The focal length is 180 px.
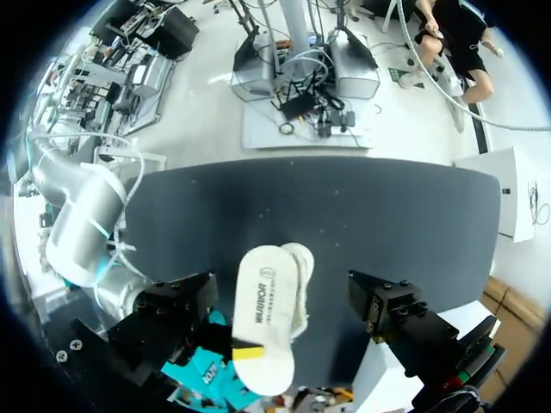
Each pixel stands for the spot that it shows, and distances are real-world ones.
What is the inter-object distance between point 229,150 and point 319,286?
1.05 metres

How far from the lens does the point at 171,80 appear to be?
3.979 ft

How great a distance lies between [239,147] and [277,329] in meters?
1.11

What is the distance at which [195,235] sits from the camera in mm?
397

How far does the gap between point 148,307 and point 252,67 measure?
3.434 feet

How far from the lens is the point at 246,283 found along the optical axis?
185mm

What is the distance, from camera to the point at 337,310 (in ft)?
1.11

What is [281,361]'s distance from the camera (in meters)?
0.17

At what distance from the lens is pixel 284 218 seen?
0.34 meters

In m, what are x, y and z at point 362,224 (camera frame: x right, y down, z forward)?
(0.150, 0.023, 0.313)

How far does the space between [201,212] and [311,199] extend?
24.2 cm

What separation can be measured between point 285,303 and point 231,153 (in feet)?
3.63

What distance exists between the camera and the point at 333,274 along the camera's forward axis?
0.33m

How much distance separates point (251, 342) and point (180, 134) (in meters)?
1.51

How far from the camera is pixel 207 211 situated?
1.255 ft

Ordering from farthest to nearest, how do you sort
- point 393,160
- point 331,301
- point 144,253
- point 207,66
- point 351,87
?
point 207,66 > point 351,87 > point 144,253 > point 331,301 > point 393,160

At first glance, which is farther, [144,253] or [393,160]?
[144,253]

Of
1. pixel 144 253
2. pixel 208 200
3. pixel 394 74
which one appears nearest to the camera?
pixel 208 200

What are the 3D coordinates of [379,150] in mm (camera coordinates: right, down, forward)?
(585, -365, 926)

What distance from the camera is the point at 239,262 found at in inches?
14.84

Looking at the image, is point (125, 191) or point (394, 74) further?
point (394, 74)

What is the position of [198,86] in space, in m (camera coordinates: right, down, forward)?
(-0.695, -1.057, 1.155)

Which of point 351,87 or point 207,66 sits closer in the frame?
point 351,87
